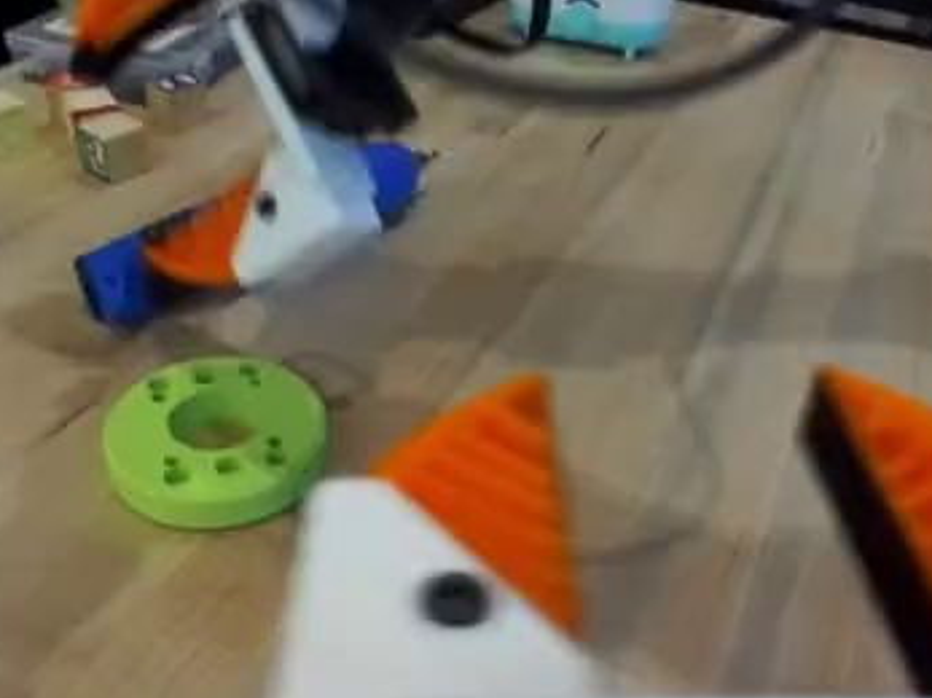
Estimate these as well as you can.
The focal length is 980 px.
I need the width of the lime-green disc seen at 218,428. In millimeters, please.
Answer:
It's about 85 mm across.
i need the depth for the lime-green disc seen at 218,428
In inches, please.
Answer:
The camera is 16.2 in from the lime-green disc seen at 218,428.
